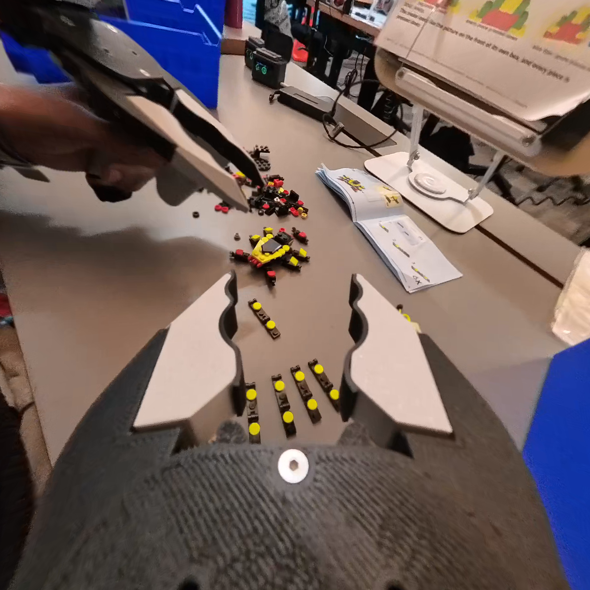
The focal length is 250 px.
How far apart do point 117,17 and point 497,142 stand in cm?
61.0

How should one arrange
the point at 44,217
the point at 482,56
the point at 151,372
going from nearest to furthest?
1. the point at 151,372
2. the point at 44,217
3. the point at 482,56

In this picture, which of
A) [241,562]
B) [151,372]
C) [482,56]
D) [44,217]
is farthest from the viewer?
[482,56]

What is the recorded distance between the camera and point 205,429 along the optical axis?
0.065 metres

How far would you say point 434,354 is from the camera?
81mm

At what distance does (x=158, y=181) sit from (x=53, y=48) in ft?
0.279

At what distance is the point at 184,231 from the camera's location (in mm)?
289

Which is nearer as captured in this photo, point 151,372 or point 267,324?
point 151,372

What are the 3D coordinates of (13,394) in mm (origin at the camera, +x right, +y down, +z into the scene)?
(-228, 80, 200)

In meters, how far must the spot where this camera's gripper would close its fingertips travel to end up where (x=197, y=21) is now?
0.679

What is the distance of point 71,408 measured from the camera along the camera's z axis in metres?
0.172

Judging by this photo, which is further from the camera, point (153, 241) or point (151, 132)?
point (153, 241)

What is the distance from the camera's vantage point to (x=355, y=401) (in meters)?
0.072

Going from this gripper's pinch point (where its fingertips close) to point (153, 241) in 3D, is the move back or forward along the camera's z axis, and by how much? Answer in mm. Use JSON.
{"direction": "forward", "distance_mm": 119}

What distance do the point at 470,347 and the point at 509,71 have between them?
32.3 centimetres

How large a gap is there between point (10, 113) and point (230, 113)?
0.397 metres

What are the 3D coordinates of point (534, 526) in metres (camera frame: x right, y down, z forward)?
(0.044, 0.042, 0.045)

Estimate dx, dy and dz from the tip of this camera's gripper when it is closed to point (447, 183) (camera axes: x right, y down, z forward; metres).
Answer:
(0.305, -0.207, 0.342)

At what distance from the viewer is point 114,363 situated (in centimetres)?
19.5

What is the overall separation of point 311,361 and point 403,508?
185mm

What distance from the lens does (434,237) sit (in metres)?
0.385

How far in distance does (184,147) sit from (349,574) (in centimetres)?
21.7

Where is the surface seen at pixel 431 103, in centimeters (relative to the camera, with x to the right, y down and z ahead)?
(18.7, -26.3, 33.9)

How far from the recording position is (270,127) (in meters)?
0.489

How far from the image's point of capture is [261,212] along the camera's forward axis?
331mm

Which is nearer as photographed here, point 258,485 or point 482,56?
point 258,485

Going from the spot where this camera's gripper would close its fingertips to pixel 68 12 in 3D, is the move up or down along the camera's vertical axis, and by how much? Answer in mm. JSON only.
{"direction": "up", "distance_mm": 168}
